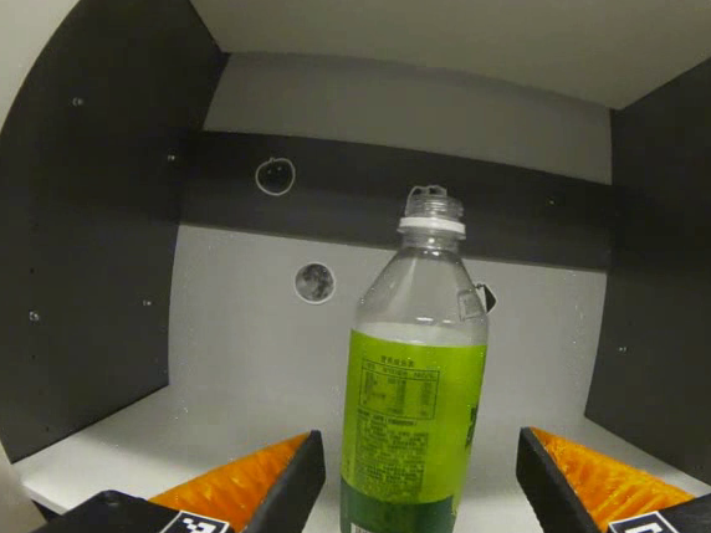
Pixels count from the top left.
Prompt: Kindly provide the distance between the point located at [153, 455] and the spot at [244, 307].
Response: about 18.6 centimeters

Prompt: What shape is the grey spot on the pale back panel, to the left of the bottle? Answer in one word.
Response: Round

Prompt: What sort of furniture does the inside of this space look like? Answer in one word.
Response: Cabinet

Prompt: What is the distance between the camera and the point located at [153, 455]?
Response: about 23.6 centimeters

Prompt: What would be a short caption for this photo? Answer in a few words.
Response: Uncapped plastic bottle before a gripper

